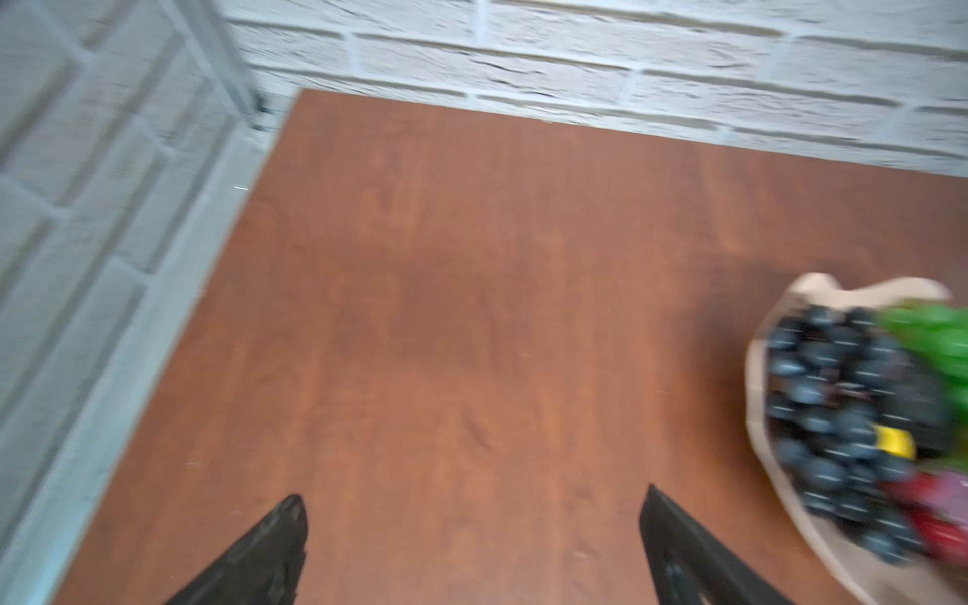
(1) I'm aiming for the fruit bowl @ (875, 581): left or right from here? Reply in plain English.
Solution: From what I can see, right.
(2) How far to go forward till I'm level with the fruit bowl @ (875, 581) in m? Round it. Reply in plain English.
Solution: 0.06 meters forward.
